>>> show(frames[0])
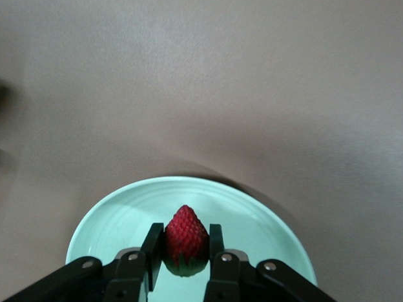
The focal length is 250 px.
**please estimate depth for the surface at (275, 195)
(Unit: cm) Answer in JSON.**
{"answer_cm": 19.5}

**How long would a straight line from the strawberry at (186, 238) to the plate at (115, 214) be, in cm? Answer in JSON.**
{"answer_cm": 8.6}

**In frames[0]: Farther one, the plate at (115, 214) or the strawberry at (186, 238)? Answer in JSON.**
{"answer": "plate"}

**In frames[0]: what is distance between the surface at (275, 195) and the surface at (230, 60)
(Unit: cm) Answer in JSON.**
{"answer_cm": 10.7}

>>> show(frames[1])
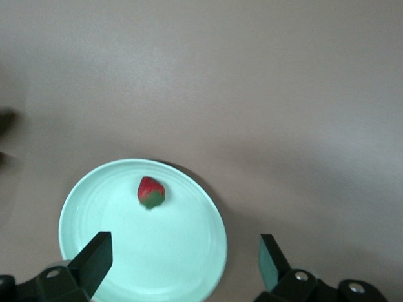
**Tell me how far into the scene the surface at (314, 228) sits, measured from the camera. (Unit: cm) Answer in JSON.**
{"answer_cm": 29.1}

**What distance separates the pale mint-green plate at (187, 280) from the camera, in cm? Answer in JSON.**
{"answer_cm": 30.6}

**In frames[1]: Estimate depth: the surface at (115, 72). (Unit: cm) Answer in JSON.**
{"answer_cm": 28.7}

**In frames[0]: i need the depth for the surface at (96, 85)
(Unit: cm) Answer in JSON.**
{"answer_cm": 19.5}

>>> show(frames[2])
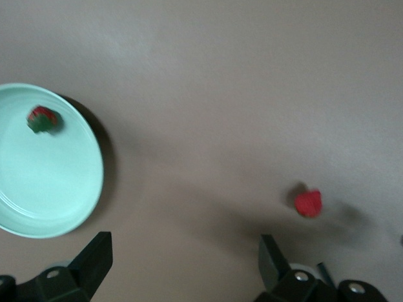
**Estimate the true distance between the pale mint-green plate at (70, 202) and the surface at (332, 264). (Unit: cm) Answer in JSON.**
{"answer_cm": 36.0}

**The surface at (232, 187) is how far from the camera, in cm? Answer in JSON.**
{"answer_cm": 32.2}

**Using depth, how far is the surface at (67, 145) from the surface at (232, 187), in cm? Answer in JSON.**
{"answer_cm": 22.2}

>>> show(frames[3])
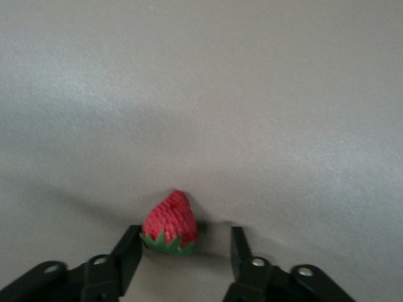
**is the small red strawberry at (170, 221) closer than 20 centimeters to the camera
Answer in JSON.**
{"answer": true}

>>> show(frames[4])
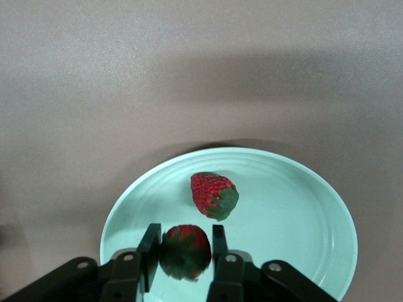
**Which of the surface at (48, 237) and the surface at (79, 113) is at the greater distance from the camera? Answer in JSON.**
{"answer": "surface at (48, 237)"}

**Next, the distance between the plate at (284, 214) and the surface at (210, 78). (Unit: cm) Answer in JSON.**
{"answer_cm": 12.4}

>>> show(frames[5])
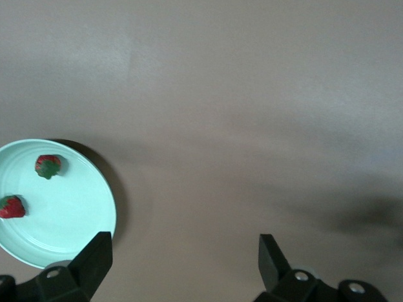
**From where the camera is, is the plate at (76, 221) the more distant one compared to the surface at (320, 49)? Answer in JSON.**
{"answer": true}

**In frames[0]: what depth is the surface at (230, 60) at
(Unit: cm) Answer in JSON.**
{"answer_cm": 18.0}

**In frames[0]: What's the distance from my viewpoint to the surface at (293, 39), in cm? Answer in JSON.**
{"answer_cm": 17.2}

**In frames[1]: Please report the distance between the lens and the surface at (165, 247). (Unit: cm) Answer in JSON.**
{"answer_cm": 30.8}

